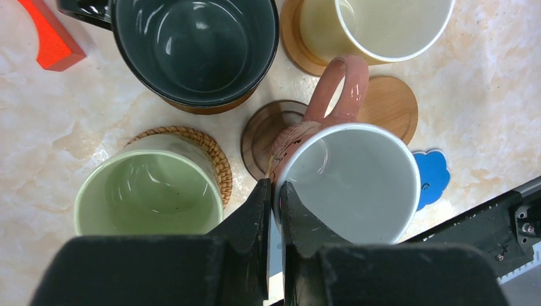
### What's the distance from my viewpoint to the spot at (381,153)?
6.2 inches.

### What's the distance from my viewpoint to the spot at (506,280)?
15.4 inches.

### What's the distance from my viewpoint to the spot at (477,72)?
12.2 inches.

